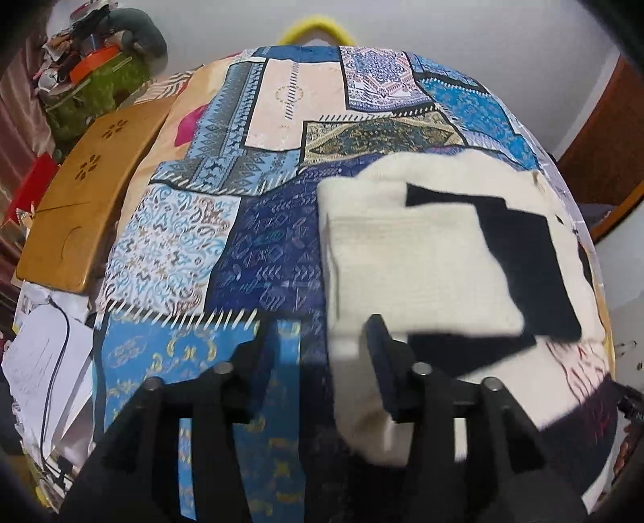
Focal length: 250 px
For this image, determine the depth of the sweater @ (427, 262). Answer in mm. Answer: 142
the surface at (383, 230) or the surface at (314, 120) nearer to camera Answer: surface at (383, 230)
Tell me how far into the scene the surface at (410, 270) sits, measured from the camera. Answer in mm. Answer: 140
Estimate how far the sweater @ (427, 262) lies from the surface at (410, 270) in the physical scene. Answer in mm. Answer: 13
What distance separates the surface at (314, 120) from the surface at (287, 342) (mm)? Answer: 370
Ranking the surface at (287, 342) and the surface at (263, 242) by distance from the camera, which comes out farther? Answer: surface at (263, 242)
Let me know the depth of the surface at (480, 211). Answer in mm. Answer: 159
Camera-to-surface at (320, 381) range (mm)? Answer: 133
